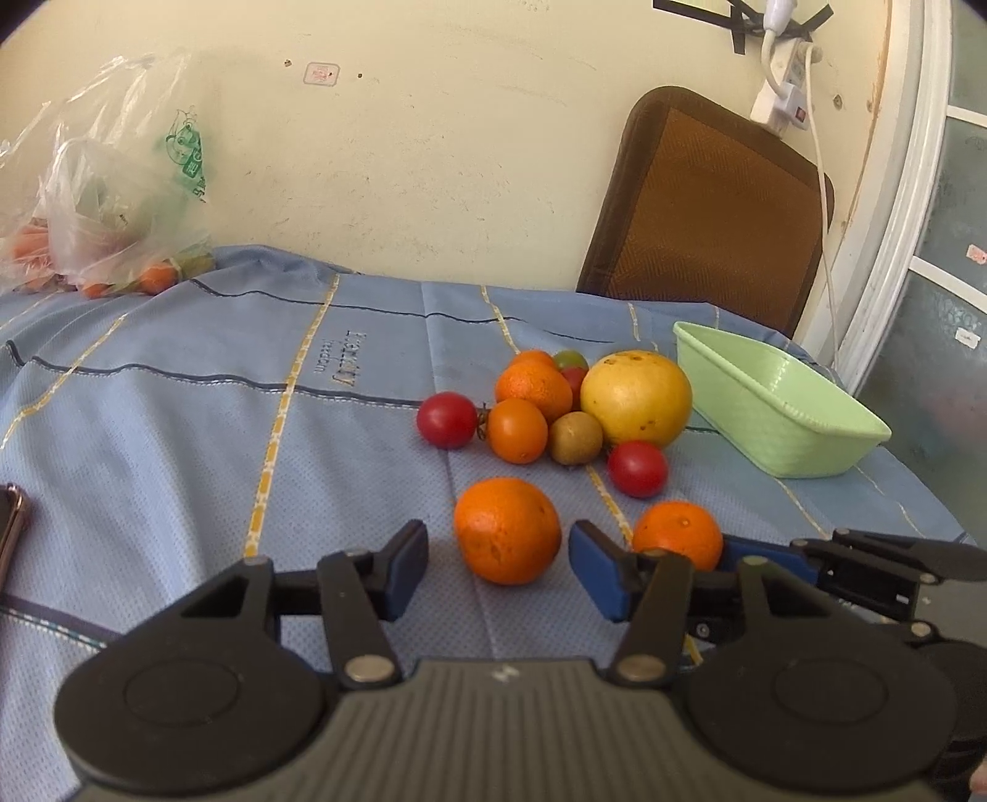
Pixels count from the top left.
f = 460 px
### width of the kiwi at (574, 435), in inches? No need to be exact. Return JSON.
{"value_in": 1}

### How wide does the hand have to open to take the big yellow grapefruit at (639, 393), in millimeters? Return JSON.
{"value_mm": 60}

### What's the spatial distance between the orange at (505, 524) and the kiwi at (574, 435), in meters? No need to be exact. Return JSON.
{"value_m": 0.09}

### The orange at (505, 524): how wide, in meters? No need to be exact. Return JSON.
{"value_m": 0.03}

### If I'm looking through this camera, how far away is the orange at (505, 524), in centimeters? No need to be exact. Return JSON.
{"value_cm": 14}

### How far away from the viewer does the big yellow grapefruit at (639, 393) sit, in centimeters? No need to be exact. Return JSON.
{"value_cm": 23}

